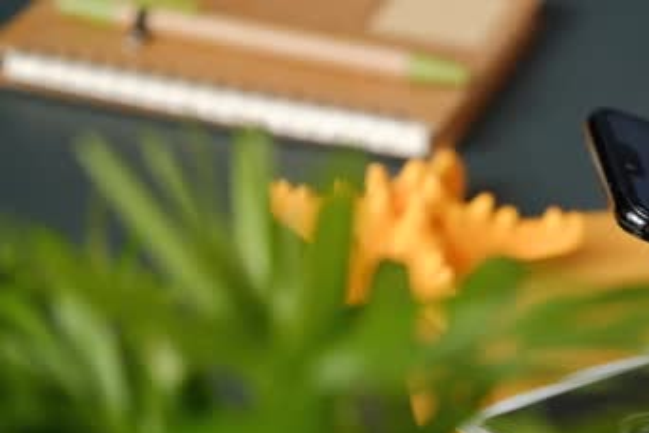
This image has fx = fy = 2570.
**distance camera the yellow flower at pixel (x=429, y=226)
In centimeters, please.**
71.1 cm

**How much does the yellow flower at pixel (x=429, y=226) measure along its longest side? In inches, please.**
3.4 in

